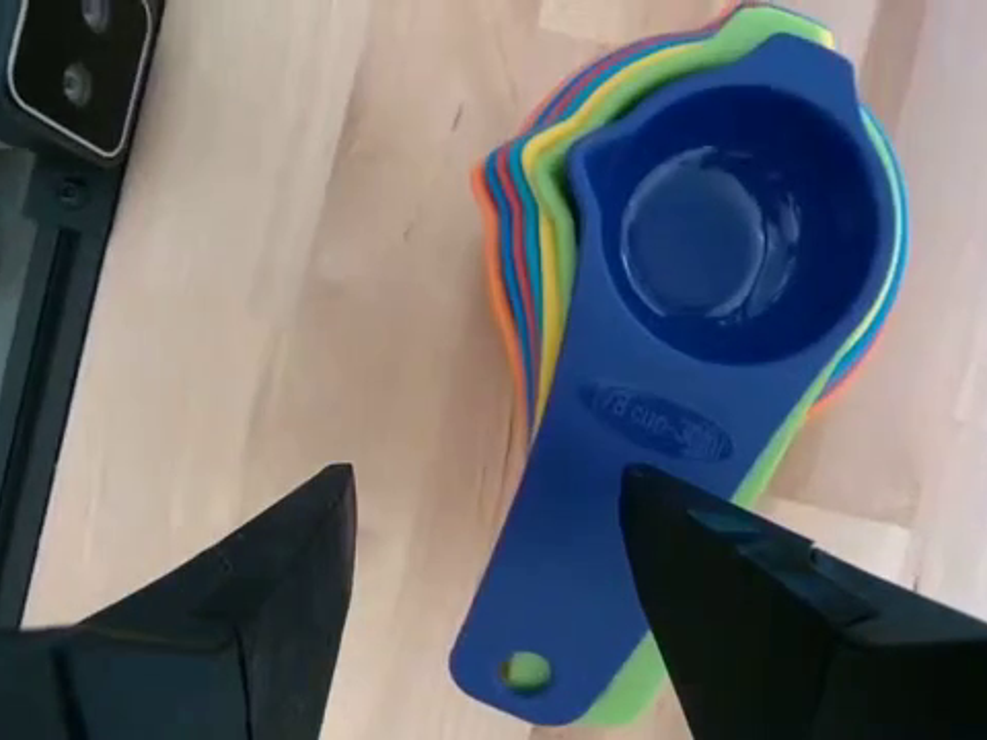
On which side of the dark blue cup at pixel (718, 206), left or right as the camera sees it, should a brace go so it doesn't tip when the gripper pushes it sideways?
Right
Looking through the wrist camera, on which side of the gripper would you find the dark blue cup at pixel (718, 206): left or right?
Right
